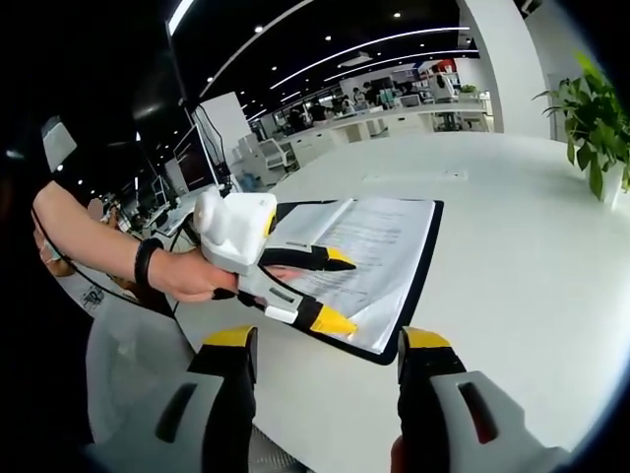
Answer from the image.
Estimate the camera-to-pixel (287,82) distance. Around 445 cm.
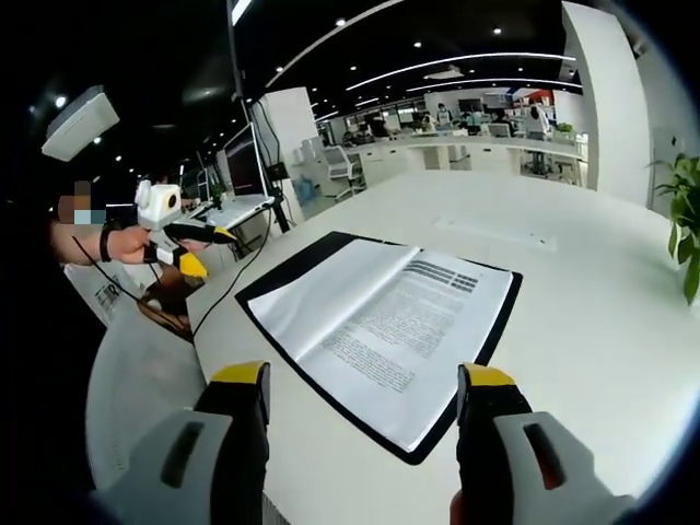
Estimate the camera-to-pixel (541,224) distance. Around 42 cm.
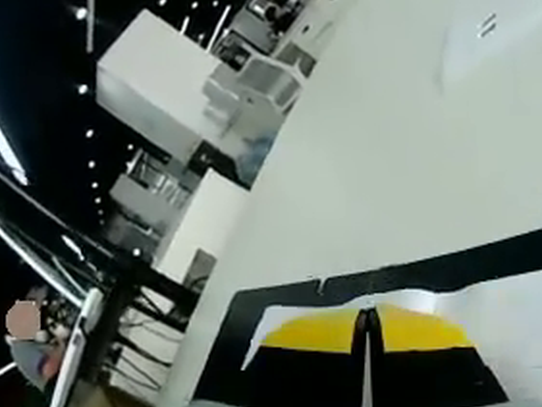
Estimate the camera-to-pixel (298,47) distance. Around 295 cm.
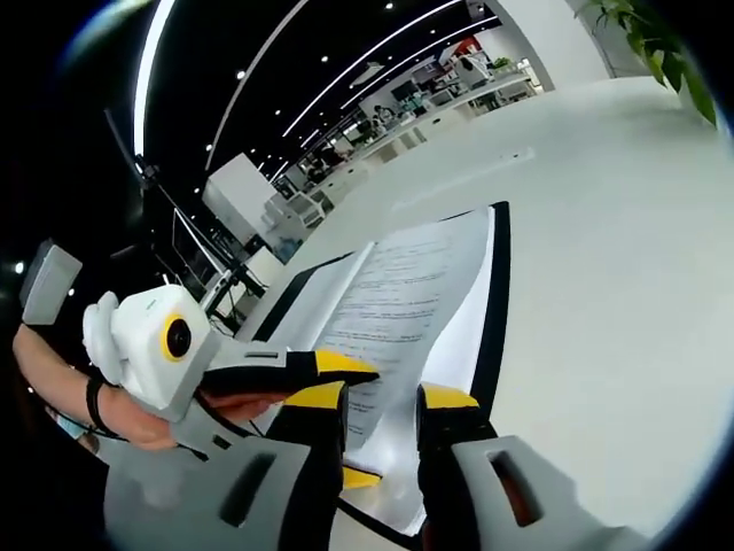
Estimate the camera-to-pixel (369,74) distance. Around 424 cm.
